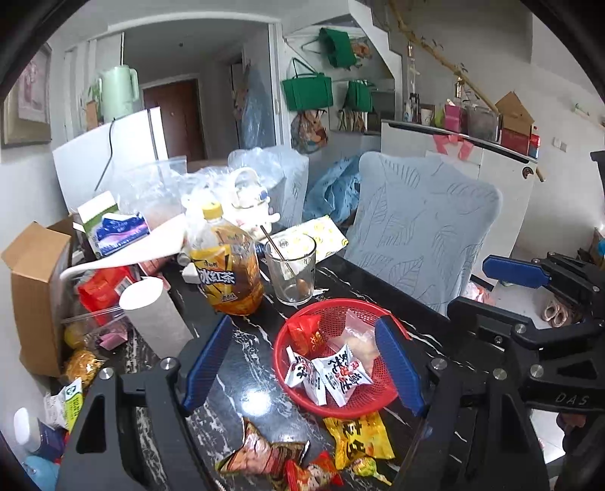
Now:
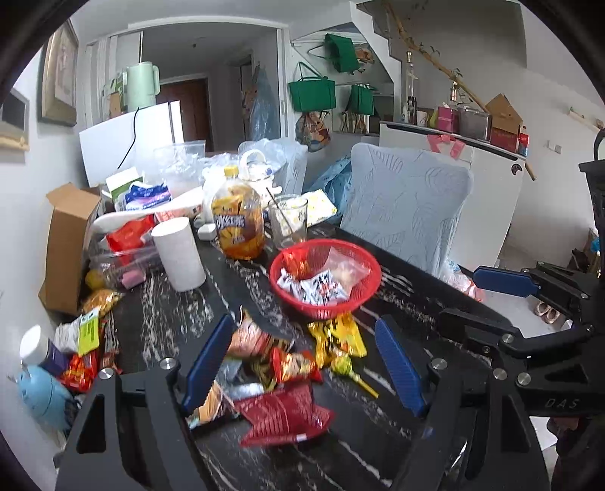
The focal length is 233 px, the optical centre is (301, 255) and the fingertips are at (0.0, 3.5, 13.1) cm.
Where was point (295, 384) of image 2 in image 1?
out of view
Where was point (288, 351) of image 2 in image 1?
[304, 461]
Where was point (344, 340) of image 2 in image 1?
[369, 444]
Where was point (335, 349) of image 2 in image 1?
[359, 454]
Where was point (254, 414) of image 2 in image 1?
out of view
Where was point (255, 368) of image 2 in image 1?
[267, 479]
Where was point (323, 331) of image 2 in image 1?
[344, 432]
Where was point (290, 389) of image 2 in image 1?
out of view
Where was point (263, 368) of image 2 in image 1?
[276, 482]
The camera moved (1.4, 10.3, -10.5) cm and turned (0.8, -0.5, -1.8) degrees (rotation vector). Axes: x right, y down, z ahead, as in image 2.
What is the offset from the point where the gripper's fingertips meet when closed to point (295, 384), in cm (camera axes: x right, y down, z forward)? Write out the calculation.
In image 1: out of view, so can't triangulate
Depth by eye: about 24.9 cm
Right of the camera: about -0.8 cm
Down from the camera: about 15.5 cm
Offset = (right, down, depth) - fingertips = (-0.8, 15.5, 24.9) - (0.0, 3.5, 13.1) = (-0.8, 12.0, 11.8) cm
Between the fingers? no
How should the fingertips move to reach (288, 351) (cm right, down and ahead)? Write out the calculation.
In image 1: (304, 461)
Lens distortion: too large to triangulate
Depth by eye: about 30.9 cm
Right of the camera: about -1.8 cm
Down from the camera: about 13.6 cm
Offset = (right, down, depth) - fingertips = (-1.8, 13.6, 30.9) - (0.0, 3.5, 13.1) = (-1.8, 10.1, 17.8) cm
Between the fingers? no
